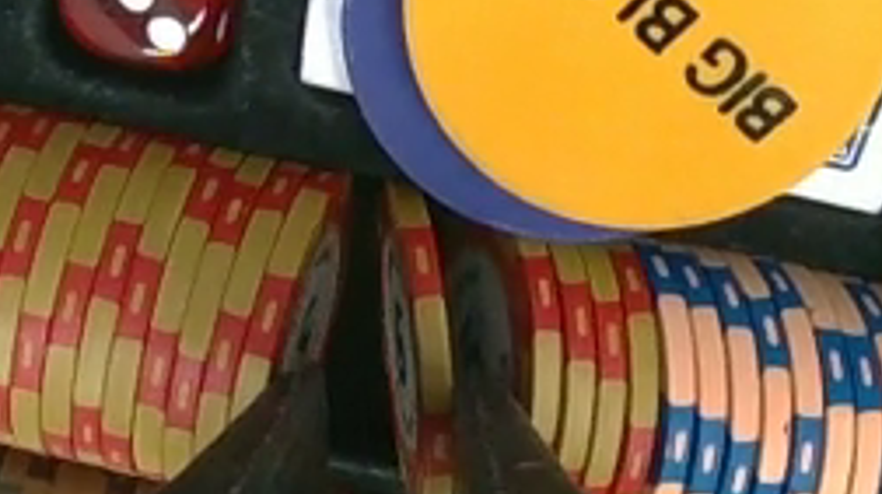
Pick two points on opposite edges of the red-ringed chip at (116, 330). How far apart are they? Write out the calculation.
True size ~ 3.6 cm
Endpoints: (91, 459), (155, 139)
Apparent size = sqrt((155 - 91)**2 + (459 - 139)**2) = 326 px
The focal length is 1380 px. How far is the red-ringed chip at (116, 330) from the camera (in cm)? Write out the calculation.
Depth = focal length * true size / apparent size = 1380 * 3.6 / 326 = 15.2 cm
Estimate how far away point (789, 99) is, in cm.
13.4
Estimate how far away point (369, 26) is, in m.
0.14
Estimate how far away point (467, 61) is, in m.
0.13
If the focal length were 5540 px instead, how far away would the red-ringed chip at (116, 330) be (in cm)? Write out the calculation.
Depth = focal length * true size / apparent size = 5540 * 3.6 / 326 = 61.2 cm
